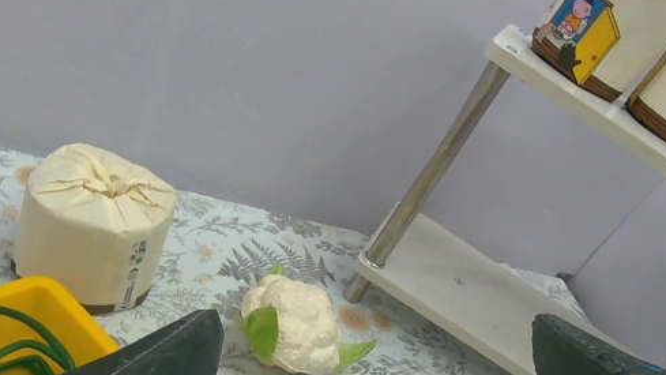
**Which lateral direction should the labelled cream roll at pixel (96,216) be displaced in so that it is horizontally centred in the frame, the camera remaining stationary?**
Right.

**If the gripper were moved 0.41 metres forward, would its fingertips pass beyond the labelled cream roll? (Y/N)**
Y.

